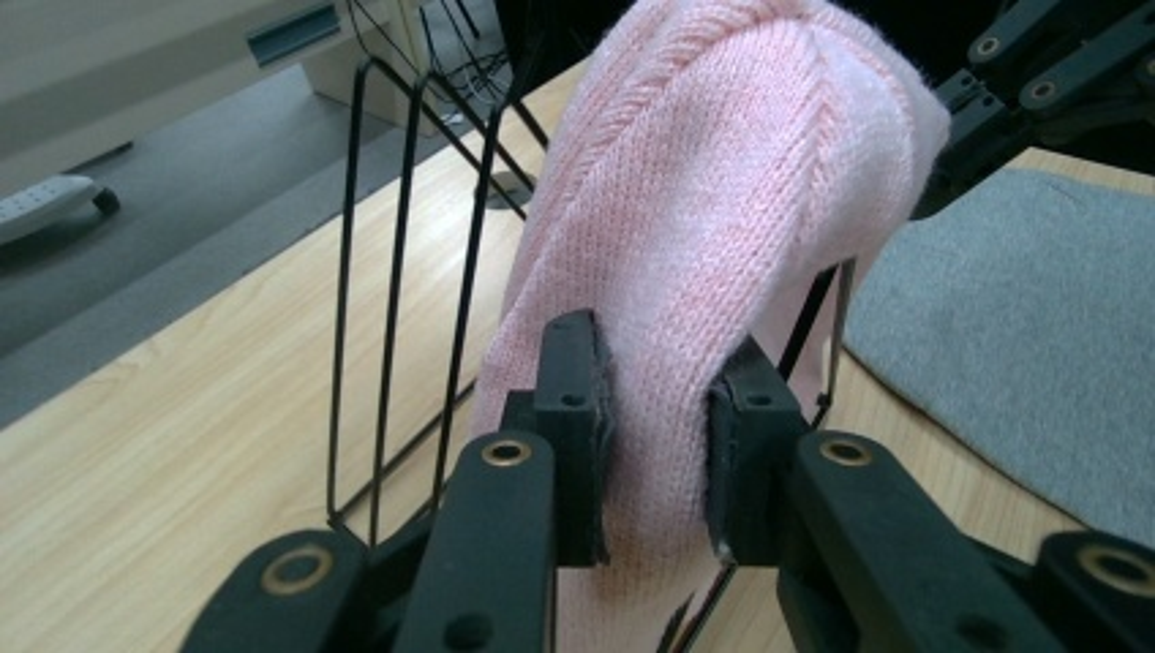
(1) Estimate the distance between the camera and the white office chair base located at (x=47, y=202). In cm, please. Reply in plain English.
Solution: From the lens, the white office chair base located at (x=47, y=202) is about 136.3cm away.
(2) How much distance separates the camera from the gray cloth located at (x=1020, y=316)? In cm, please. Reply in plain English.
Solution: Measured from the camera, the gray cloth located at (x=1020, y=316) is 31.8cm away.
